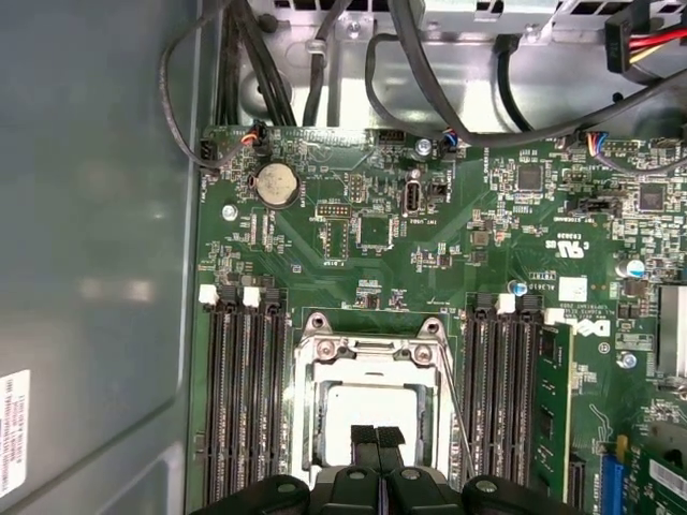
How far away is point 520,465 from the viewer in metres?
0.200

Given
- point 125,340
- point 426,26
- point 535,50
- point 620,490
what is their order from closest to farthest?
point 426,26 → point 125,340 → point 620,490 → point 535,50

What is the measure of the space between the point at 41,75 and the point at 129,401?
0.373 ft

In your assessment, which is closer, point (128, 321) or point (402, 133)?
point (128, 321)

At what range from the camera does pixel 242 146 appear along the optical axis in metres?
0.194

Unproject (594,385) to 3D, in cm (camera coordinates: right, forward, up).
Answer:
(12.0, 20.2, -5.9)

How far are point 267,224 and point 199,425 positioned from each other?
0.345ft

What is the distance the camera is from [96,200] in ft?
0.448

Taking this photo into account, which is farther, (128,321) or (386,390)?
(386,390)

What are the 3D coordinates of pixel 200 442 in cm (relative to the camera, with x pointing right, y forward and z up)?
(-7.1, 20.8, -8.8)

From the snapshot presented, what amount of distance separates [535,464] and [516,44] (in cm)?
20.4

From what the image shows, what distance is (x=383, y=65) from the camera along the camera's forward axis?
0.224m

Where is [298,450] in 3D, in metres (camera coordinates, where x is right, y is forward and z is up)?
(-0.022, 0.206, -0.091)

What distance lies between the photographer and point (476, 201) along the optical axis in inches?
8.13

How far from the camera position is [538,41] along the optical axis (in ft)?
0.720

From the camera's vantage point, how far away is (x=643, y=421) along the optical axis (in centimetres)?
20.0

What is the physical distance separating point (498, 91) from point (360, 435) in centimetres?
18.3

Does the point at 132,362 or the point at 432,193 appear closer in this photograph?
the point at 132,362

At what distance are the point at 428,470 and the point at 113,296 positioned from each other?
118mm

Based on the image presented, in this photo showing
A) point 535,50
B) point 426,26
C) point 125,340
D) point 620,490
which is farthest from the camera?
point 535,50

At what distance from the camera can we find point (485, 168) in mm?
206

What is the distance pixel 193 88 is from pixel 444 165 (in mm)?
128

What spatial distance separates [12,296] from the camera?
0.343 ft
